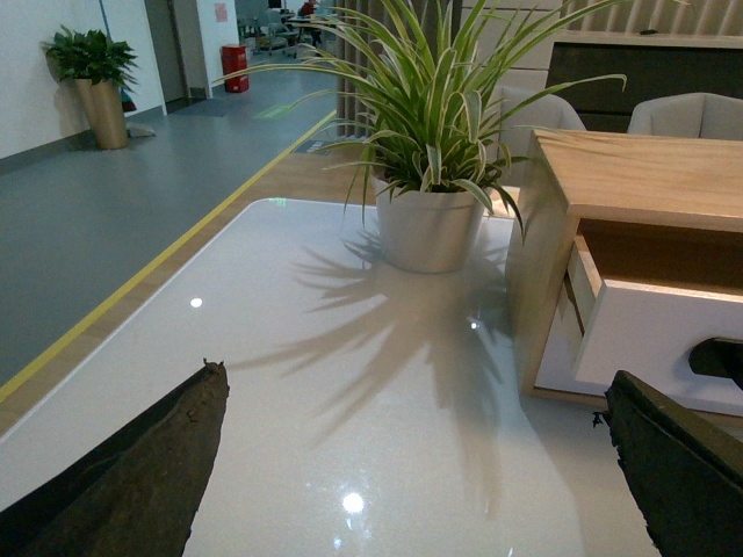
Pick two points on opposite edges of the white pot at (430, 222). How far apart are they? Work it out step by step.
True size ≈ 14.4 cm
Edge pixels: (377, 221), (475, 238)
Size in the image = sqrt((475 - 377)^2 + (238 - 221)^2) = 99 px
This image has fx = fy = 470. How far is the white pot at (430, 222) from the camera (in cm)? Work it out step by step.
Distance = focal length * true size / size in the image = 470 * 14.4 / 99 = 68.4 cm
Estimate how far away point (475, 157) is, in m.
0.570
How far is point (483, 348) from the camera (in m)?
0.538
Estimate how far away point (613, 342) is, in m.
0.298
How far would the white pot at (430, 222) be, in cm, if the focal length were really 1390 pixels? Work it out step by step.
Distance = focal length * true size / size in the image = 1390 * 14.4 / 99 = 202.2 cm
